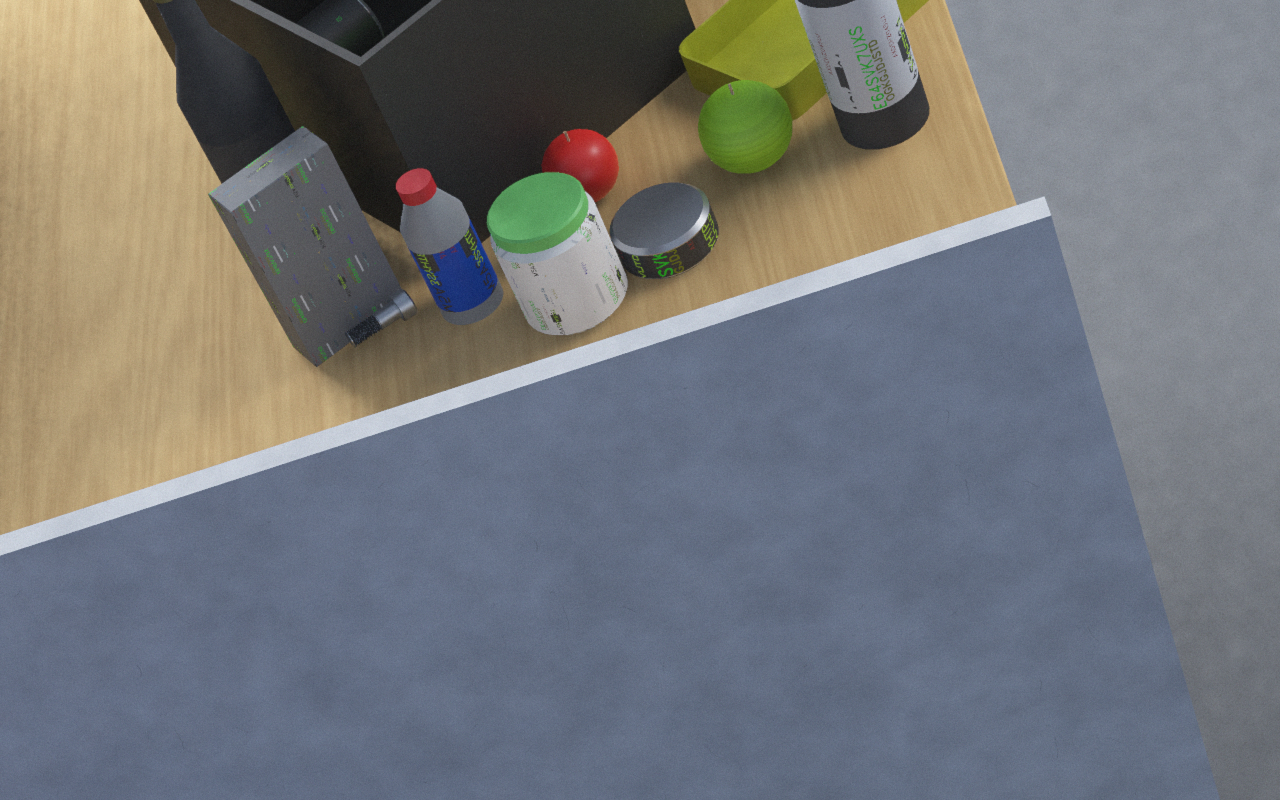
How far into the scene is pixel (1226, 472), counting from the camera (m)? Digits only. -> 3.02
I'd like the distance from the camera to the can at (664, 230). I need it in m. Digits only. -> 2.27
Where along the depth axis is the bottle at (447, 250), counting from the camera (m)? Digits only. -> 2.26
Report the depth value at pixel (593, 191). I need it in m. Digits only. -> 2.35
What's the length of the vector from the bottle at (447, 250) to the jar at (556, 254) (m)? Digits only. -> 0.11
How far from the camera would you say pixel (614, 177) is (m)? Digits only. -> 2.36
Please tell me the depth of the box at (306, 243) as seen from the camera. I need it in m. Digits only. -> 2.28
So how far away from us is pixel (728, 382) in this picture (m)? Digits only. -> 1.89
